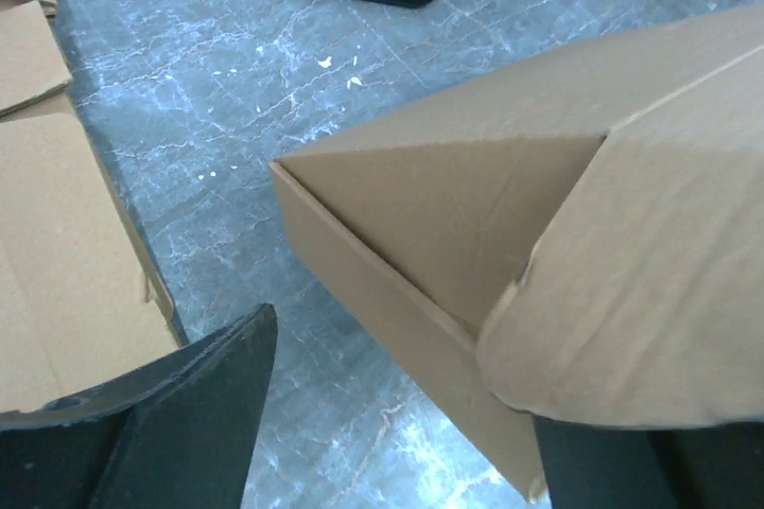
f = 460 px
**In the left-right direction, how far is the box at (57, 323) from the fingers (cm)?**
Left 17.0 cm

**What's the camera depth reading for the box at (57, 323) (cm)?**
About 22.8 cm

